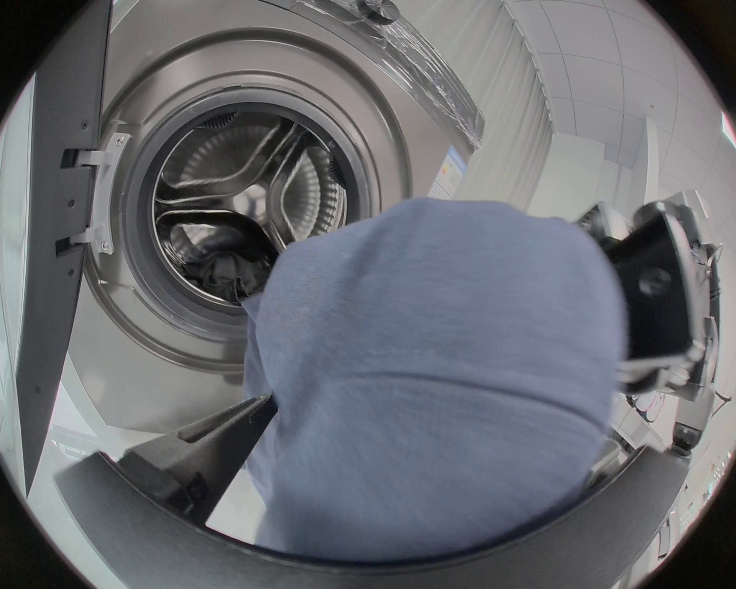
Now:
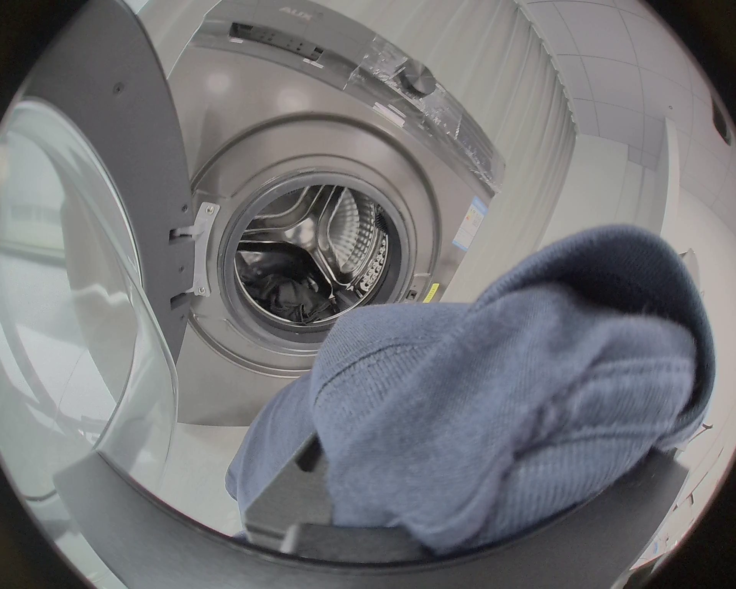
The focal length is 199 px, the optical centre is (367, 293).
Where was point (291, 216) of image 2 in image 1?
[239, 180]
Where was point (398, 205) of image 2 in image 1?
[353, 137]
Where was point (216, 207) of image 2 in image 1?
[127, 137]
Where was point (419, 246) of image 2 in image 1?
[385, 199]
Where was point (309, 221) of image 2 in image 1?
[261, 188]
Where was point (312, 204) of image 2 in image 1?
[264, 166]
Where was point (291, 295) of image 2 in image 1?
[230, 270]
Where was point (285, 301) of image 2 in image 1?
[221, 277]
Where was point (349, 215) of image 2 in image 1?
[312, 190]
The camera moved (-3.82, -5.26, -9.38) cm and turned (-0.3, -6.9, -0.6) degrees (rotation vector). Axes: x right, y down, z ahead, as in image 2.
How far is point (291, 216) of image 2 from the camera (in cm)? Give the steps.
Match in image 1: (239, 180)
Lens distortion: too large to triangulate
Depth ≈ 48.9 cm
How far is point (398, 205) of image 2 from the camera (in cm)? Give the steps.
Match in image 1: (353, 137)
Lens distortion: too large to triangulate
Depth ≈ 30.2 cm
